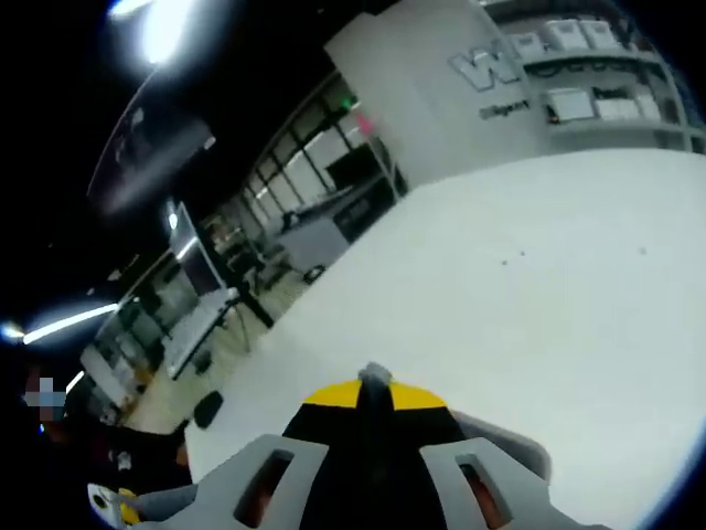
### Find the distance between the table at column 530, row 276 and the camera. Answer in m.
I'd say 0.255 m.

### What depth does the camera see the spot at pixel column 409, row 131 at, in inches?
It's roughly 81.9 in from the lens.

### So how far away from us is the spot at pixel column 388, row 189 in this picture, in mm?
It's about 2520 mm away.

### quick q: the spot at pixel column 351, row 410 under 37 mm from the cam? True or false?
False

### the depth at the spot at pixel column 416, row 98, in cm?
Around 180.4 cm.

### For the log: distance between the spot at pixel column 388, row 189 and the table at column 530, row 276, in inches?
About 97.1 in, straight-line.

